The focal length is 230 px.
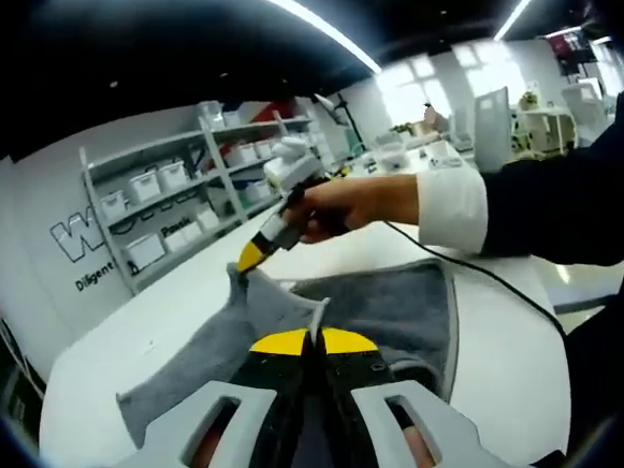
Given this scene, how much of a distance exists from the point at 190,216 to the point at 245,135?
155.1cm

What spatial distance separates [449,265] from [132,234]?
2.815 meters

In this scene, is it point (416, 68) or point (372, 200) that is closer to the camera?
point (372, 200)

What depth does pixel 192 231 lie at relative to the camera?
2368 millimetres

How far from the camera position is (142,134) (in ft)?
7.072

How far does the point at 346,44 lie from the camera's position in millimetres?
2632

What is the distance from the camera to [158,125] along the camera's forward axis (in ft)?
7.681

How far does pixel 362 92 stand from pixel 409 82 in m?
1.255

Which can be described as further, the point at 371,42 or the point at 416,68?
the point at 416,68

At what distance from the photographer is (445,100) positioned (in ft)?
12.634

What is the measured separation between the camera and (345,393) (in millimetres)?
63

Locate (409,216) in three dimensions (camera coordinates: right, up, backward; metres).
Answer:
(0.119, 0.021, -0.259)

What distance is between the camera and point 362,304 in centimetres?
26.1

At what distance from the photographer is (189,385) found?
202 mm

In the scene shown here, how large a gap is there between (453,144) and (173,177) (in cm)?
416.5

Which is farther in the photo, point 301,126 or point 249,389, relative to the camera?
point 301,126

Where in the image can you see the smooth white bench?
[498,357]

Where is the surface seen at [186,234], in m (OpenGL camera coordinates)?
(-1.411, -0.012, -2.293)
